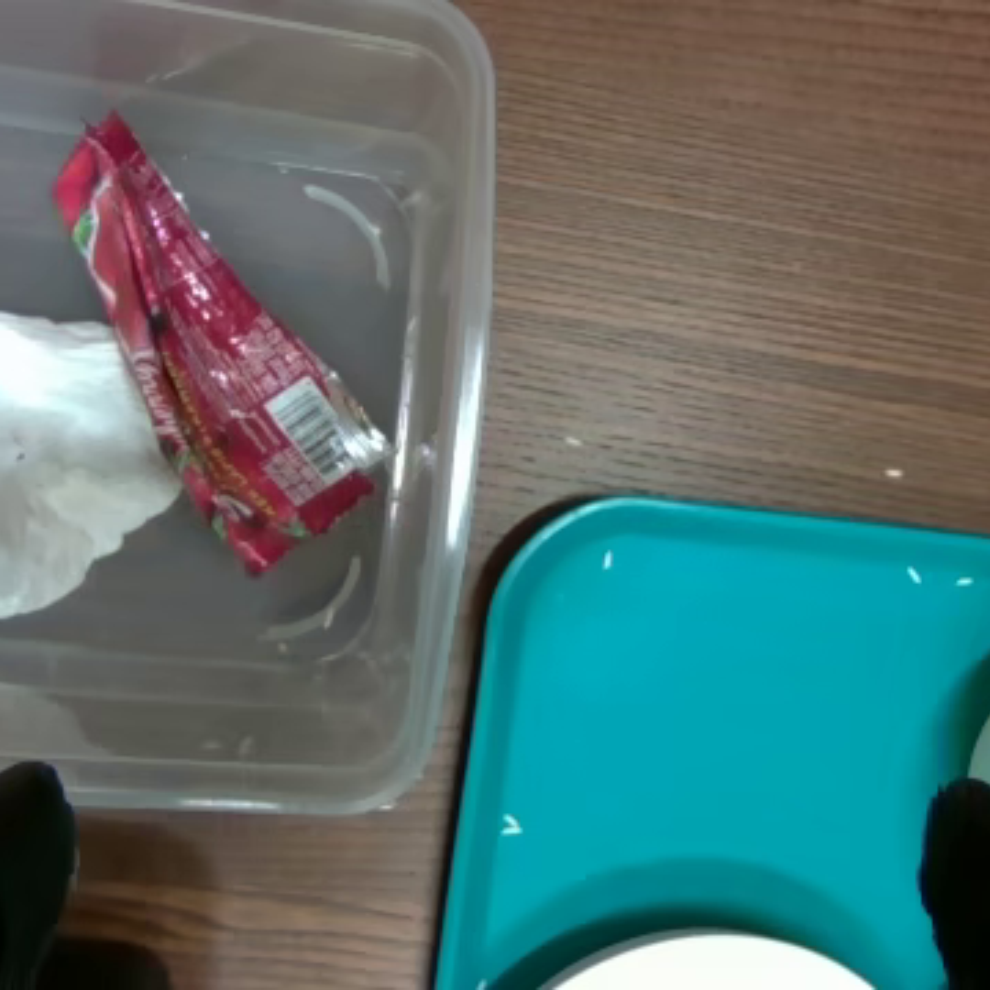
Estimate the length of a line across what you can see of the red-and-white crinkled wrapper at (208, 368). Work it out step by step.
True span ≈ 13.2 cm
Edge pixels: (58, 180), (331, 522)
Span in pixels = √((331 − 58)² + (522 − 180)²) = 438 px
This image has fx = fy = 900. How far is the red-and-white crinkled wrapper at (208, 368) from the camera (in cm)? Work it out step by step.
Distance = focal length × true span ÷ span in pixels = 900 × 13.2 ÷ 438 = 27.1 cm
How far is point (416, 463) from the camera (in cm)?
30.0
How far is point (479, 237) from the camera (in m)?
0.20
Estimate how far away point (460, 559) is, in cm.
20.6
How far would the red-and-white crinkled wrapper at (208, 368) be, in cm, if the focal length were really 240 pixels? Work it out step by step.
Distance = focal length × true span ÷ span in pixels = 240 × 13.2 ÷ 438 = 7.2 cm
